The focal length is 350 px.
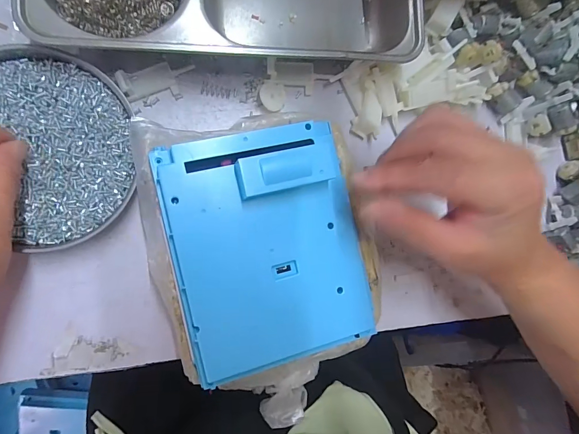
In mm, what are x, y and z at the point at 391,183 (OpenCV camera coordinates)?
(57, -19, 202)

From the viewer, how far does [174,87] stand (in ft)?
0.867

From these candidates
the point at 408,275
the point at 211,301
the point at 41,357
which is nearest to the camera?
the point at 211,301

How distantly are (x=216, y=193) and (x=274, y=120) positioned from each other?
3.16 inches

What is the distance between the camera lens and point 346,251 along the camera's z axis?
0.242m

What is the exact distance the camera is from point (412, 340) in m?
0.717

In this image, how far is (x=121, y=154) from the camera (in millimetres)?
241

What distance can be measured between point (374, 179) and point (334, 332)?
10.7 cm

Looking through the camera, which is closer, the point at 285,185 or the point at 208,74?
the point at 285,185

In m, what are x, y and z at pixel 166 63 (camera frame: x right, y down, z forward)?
(-0.095, -0.119, 0.259)

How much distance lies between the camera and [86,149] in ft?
0.775

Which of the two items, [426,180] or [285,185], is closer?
[426,180]

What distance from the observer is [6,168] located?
19.6cm

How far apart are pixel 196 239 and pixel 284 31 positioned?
19.0 centimetres

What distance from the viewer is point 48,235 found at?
0.230 metres

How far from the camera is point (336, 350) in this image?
0.882ft

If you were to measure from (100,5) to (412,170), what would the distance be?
22.8 cm

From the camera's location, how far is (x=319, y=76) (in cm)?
28.8

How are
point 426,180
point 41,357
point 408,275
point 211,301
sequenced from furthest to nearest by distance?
point 408,275 > point 41,357 > point 211,301 > point 426,180

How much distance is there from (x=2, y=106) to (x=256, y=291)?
0.213m

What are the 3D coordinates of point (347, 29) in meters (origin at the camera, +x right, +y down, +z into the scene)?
(0.049, -0.160, 0.300)

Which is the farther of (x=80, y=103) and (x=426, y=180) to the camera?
(x=80, y=103)

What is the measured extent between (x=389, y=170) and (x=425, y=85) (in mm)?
141
